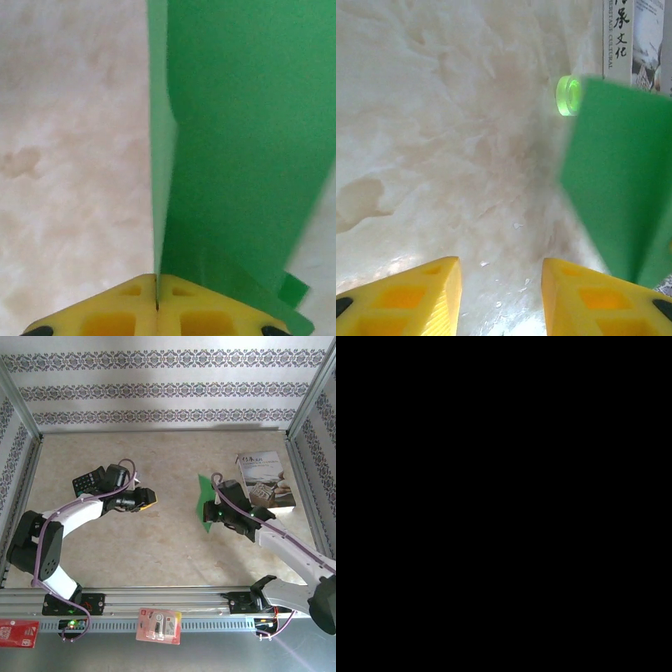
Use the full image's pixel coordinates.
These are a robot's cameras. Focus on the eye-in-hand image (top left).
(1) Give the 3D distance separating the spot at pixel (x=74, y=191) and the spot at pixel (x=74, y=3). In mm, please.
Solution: Around 176 mm.
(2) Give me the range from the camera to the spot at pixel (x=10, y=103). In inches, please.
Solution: Maybe 11.7 in.
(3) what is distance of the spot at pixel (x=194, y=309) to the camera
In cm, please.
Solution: It's 7.1 cm away.
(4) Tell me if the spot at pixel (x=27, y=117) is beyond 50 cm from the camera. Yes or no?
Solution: no
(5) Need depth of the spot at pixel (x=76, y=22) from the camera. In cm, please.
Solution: Estimated at 29.2 cm.
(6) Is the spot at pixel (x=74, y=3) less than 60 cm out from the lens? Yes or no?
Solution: yes
